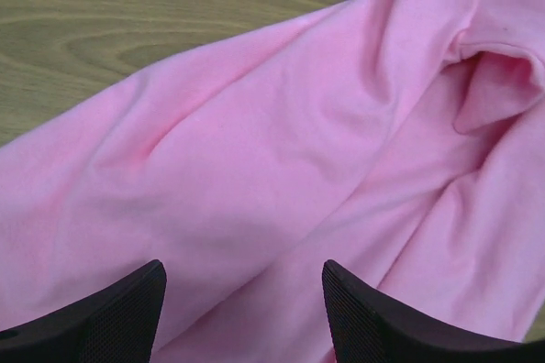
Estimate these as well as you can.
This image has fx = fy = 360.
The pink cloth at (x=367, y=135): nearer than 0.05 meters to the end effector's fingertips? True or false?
False.
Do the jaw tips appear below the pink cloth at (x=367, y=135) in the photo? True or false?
True.
